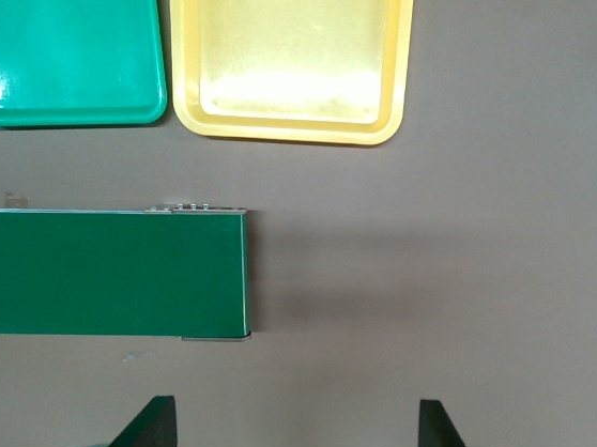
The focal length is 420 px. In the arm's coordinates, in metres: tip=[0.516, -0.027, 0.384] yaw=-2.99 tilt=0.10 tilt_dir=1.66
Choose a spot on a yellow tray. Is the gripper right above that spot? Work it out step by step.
Yellow tray: at (291, 70)
Spot straight below the gripper: (319, 240)
Error right in the image ~ -0.030 m
Error up in the image ~ 0.207 m
Image right, in the arm's axes = (cos(yaw), sin(yaw)) = (cos(-2.99), sin(-2.99)) = (-0.989, -0.151)
Image up, in the arm's axes = (-sin(yaw), cos(yaw)) = (0.151, -0.989)
Move = error right * image right + error up * image up = -0.030 * (-0.989, -0.151) + 0.207 * (0.151, -0.989) = (0.061, -0.200) m
Goal = tip + move = (0.516, -0.027) + (0.061, -0.200) = (0.577, -0.227) m
Length of the move = sqrt(0.061**2 + (-0.200)**2) = 0.209 m
Lined up (within 0.02 m)? 0.209 >= 0.02, so no
